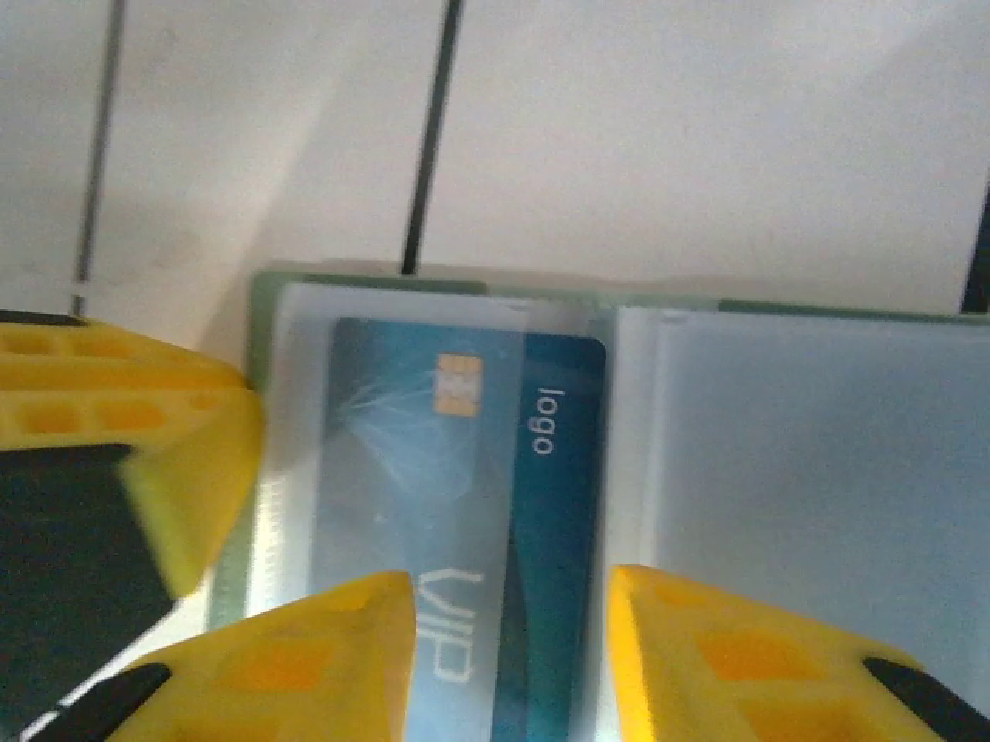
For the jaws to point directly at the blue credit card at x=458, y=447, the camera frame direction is up.
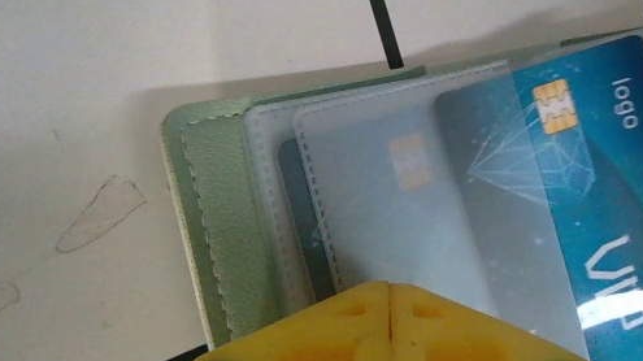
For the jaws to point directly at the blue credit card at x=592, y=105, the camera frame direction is up.
